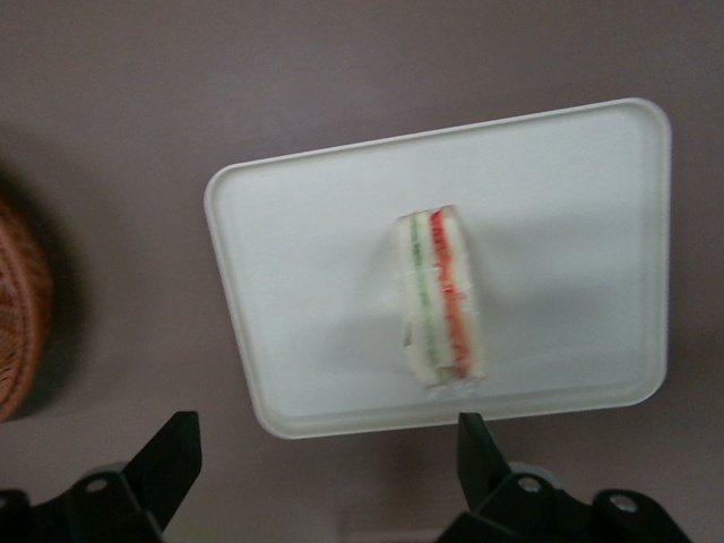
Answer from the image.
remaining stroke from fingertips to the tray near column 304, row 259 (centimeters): 23.7
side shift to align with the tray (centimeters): left by 4.0
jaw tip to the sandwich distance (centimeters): 18.3
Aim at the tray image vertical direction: up
